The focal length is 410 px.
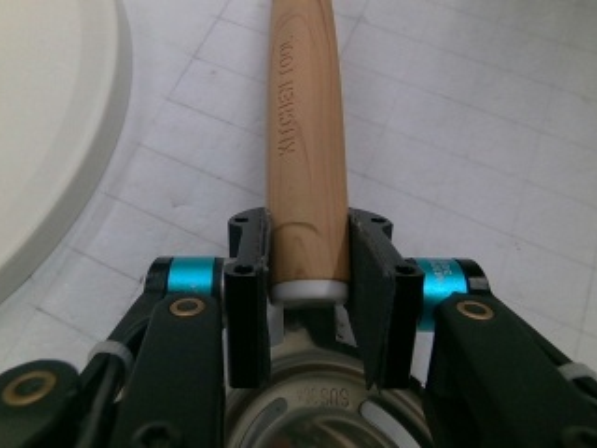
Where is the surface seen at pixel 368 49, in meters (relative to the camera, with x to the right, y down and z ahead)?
(0.025, -0.062, 0.146)

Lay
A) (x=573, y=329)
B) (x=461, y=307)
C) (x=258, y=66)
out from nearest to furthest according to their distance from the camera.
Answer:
(x=461, y=307) < (x=573, y=329) < (x=258, y=66)

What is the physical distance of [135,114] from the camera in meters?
0.133

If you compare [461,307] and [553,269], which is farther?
[553,269]

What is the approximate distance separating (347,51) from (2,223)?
12.4 centimetres

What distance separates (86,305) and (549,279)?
0.135 m

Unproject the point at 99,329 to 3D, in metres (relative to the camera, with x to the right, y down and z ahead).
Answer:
(-0.057, 0.030, 0.111)

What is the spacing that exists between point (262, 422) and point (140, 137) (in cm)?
9.5

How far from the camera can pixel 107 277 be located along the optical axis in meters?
0.116

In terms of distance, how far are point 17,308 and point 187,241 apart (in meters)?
0.053

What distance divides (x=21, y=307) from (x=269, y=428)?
0.081 metres

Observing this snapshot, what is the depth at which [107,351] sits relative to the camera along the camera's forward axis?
6.1 cm

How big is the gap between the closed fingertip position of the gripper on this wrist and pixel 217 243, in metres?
0.026

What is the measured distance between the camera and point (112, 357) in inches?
2.37

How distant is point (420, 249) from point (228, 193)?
0.199ft

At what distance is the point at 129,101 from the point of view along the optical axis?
0.135 m

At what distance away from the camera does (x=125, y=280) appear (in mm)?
116

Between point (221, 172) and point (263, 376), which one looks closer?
point (263, 376)

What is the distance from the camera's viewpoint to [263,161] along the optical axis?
5.13 inches

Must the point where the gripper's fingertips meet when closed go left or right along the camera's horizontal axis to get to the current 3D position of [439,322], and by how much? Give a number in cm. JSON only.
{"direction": "right", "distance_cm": 2.3}

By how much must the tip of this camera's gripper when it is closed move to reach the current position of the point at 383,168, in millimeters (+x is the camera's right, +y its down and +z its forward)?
(26, -25, 18)

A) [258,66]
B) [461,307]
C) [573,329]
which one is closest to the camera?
[461,307]

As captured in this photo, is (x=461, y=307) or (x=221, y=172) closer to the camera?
(x=461, y=307)

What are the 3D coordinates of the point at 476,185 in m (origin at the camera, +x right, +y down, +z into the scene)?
(0.055, -0.012, 0.131)

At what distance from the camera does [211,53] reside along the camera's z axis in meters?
0.143

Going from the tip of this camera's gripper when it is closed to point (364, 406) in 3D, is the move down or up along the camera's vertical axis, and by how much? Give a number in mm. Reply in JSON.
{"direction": "down", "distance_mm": 31}

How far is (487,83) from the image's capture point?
144 mm
